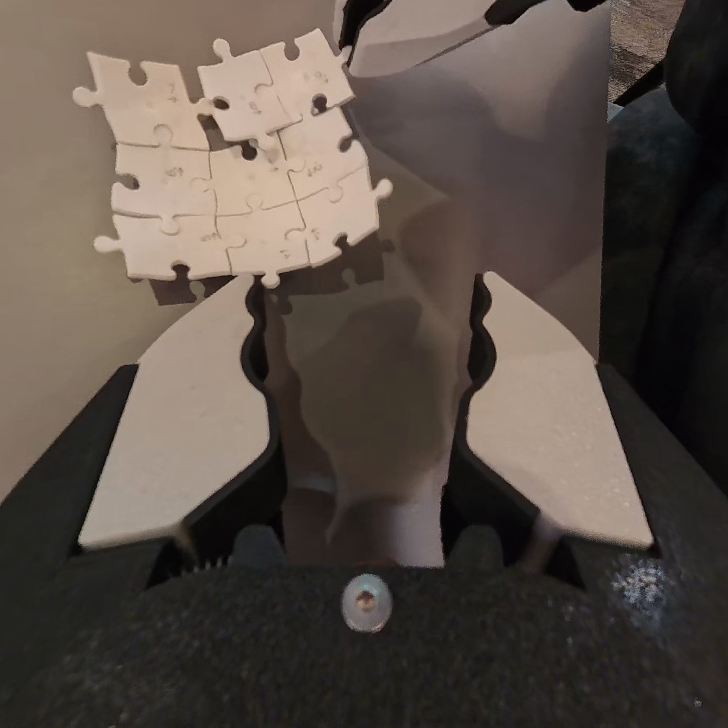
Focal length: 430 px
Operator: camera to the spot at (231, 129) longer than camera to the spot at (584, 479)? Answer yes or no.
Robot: yes
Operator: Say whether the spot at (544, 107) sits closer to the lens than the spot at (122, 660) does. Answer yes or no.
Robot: no
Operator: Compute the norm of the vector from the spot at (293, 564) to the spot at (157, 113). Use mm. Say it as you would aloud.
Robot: one hundred fifty-one millimetres
